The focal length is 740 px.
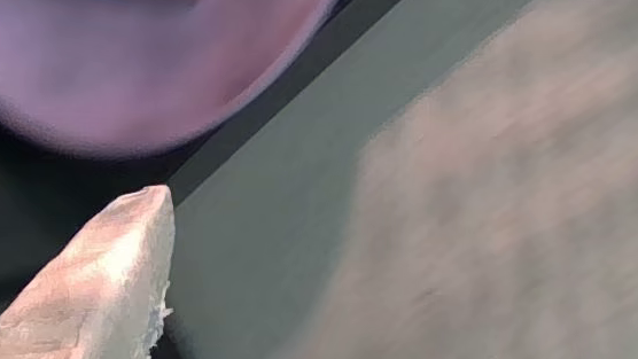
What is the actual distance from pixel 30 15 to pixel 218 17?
0.08m

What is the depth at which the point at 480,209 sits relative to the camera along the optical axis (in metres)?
0.27

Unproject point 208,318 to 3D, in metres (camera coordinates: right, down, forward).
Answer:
(-0.051, 0.064, 0.338)

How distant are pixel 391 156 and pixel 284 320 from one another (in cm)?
8.7

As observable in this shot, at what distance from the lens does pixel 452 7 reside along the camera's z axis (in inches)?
10.82

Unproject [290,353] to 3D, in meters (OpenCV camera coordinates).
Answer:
(-0.012, 0.076, 0.317)

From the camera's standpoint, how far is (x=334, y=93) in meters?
0.30

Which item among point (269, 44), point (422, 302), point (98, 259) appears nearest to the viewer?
point (98, 259)

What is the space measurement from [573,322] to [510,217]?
4.4 centimetres

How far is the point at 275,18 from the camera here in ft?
0.74

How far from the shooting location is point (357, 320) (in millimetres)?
301

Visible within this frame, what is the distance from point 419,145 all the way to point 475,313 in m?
0.07

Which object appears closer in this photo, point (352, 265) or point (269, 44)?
point (269, 44)

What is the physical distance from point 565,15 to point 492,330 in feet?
0.38

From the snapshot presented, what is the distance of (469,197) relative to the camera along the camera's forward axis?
0.28 meters

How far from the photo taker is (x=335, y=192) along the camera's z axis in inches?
12.13

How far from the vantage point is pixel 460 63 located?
0.906 ft

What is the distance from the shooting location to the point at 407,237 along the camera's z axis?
0.29 metres

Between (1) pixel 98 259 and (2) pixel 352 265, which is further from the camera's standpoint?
(2) pixel 352 265

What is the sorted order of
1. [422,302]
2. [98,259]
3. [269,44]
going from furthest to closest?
[422,302]
[269,44]
[98,259]

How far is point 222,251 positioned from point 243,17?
5.18 inches

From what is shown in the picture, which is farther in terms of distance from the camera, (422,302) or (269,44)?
(422,302)

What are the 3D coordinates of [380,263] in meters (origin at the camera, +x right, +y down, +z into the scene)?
(0.025, 0.034, 0.295)
